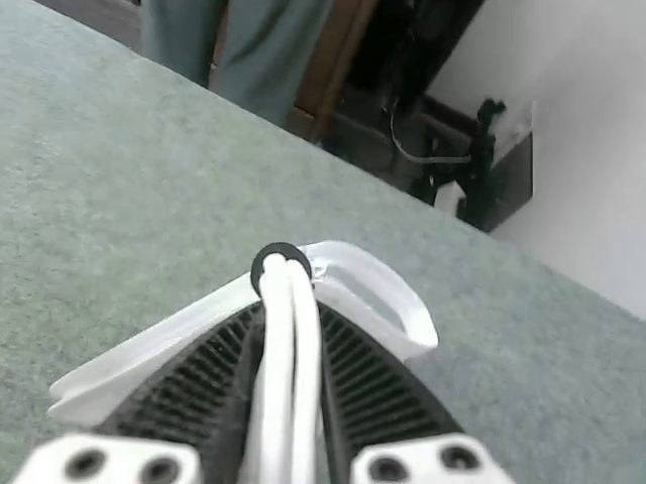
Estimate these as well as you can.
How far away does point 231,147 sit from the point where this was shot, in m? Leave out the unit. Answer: 0.501
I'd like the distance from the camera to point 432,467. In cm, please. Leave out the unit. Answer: 7.3
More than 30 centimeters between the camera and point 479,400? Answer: yes
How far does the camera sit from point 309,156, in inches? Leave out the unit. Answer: 20.8
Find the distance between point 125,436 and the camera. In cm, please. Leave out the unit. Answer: 8.0
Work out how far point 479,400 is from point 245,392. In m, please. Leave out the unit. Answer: 0.392
